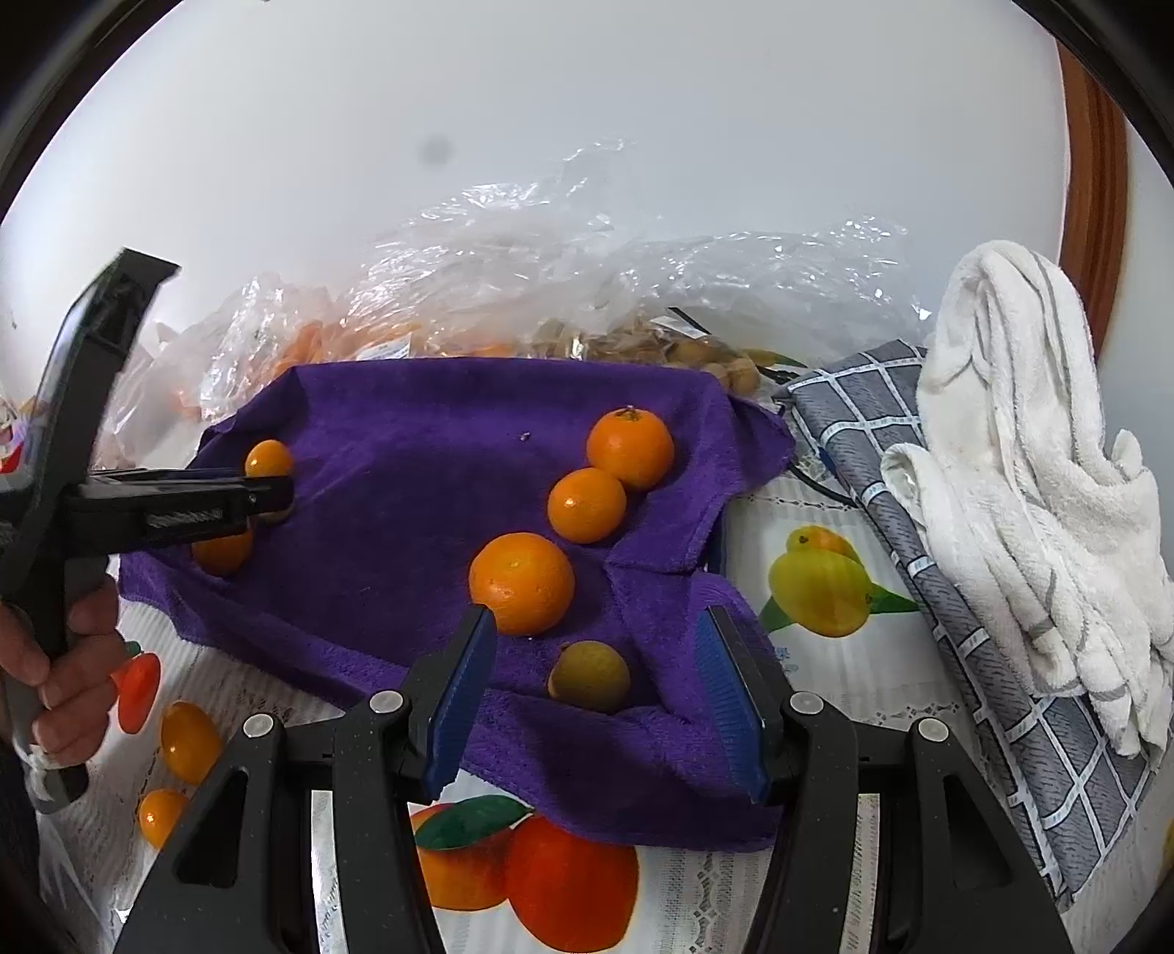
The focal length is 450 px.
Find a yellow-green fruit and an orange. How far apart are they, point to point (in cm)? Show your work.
Yellow-green fruit: pixel (588, 677), depth ≈ 13.0 cm
Orange: pixel (523, 577), depth ≈ 15.5 cm
Gap in the image plane ≈ 3.5 cm
Depth gap = 15.5 - 13.0 = 2.5 cm
Straight-line distance = √(gap in the image plane² + depth gap²) = √(3.5² + 2.5²) = 4.3 cm
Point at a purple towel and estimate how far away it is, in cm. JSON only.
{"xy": [422, 461], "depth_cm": 25.0}
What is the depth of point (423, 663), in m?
0.09
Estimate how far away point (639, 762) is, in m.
0.10
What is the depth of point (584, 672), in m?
0.13
